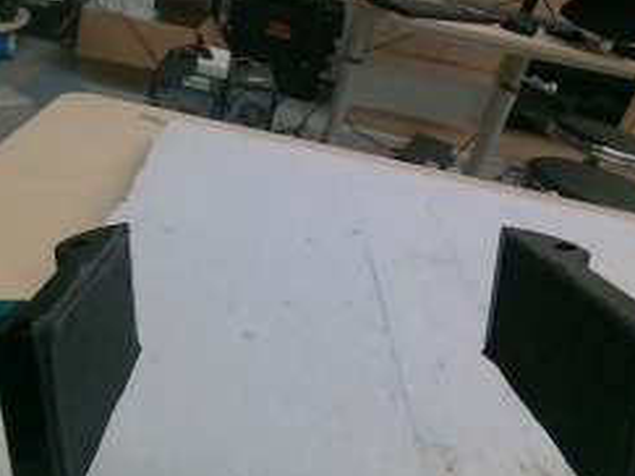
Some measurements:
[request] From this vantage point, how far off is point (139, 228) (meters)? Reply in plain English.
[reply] I'd estimate 0.28 m.
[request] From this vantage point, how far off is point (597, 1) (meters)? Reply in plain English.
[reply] Its depth is about 1.58 m.
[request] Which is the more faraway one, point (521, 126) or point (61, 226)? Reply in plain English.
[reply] I think point (521, 126).
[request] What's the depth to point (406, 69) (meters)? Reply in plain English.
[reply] The camera is 2.59 m from point (406, 69).
